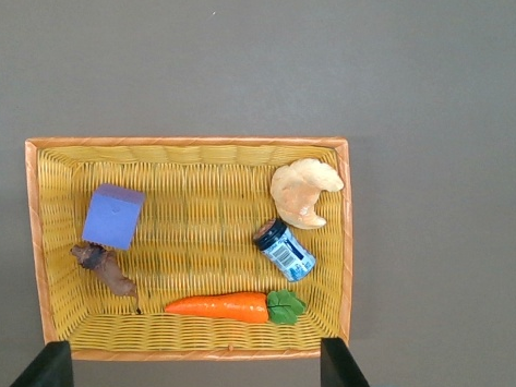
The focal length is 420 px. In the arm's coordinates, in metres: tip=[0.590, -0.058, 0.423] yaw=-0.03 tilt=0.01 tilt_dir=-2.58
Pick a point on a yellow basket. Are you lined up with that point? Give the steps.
Yellow basket: at (205, 184)
Going straight down, the gripper lands at: (216, 198)
Offset right in the image: about -0.015 m
Offset up in the image: about 0.020 m
Image right, in the arm's axes = (cos(yaw), sin(yaw)) = (cos(-0.03), sin(-0.03)) = (1.000, -0.030)
Image up, in the arm's axes = (-sin(yaw), cos(yaw)) = (0.030, 1.000)
Move = offset right * image right + offset up * image up = -0.015 * (1.000, -0.030) + 0.020 * (0.030, 1.000) = (-0.014, 0.020) m
Target = tip + move = (0.590, -0.058) + (-0.014, 0.020) = (0.576, -0.038) m
Distance to move = sqrt((-0.014)^2 + 0.020^2) = 0.024 m
Lined up (within 0.02 m)? 0.024 >= 0.02, so no
